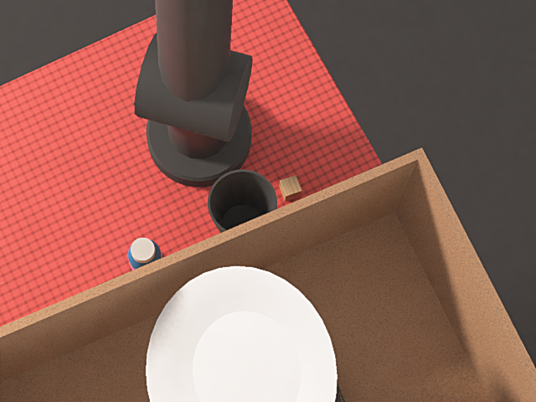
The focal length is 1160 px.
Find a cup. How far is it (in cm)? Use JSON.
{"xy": [240, 198], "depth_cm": 154.7}
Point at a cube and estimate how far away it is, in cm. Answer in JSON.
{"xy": [290, 188], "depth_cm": 155.3}
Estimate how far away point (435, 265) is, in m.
1.48
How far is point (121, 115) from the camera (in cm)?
160.4
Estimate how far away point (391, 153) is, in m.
2.53
